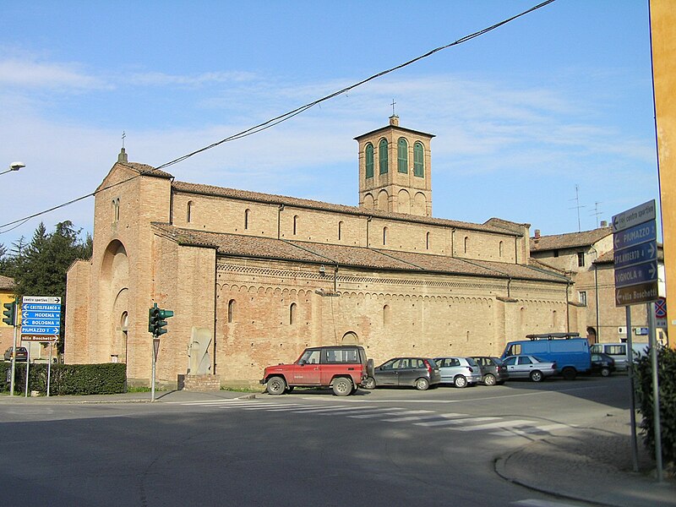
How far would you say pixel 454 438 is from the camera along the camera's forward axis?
14328 millimetres

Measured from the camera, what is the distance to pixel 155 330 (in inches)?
948

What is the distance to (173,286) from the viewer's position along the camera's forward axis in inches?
1172

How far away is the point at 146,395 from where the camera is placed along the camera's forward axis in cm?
2577

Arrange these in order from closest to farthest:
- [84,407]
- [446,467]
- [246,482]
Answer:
[246,482], [446,467], [84,407]

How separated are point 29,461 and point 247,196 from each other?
26302 millimetres

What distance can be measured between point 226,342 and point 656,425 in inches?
920

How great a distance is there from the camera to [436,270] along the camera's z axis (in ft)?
129

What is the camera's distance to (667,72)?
13.2 m

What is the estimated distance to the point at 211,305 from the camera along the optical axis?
29.9 meters

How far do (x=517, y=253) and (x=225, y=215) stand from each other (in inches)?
974

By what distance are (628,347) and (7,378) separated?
25398 mm

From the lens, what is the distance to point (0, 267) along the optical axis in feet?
256

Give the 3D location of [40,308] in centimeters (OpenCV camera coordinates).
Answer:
(-1147, 210, 2602)

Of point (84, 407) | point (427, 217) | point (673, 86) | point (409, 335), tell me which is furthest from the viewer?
point (427, 217)

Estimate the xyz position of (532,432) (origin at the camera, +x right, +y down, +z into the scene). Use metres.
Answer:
(4.41, 4.05, 15.26)

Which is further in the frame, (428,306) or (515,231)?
(515,231)

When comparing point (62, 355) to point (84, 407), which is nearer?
point (84, 407)

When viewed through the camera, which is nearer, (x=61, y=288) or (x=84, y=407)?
(x=84, y=407)

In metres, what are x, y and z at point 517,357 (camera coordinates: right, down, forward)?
(9.67, 5.57, 36.28)

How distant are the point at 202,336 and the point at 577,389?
16138 mm

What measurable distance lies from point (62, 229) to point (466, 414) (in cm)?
4944

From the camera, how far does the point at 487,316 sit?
42406 millimetres
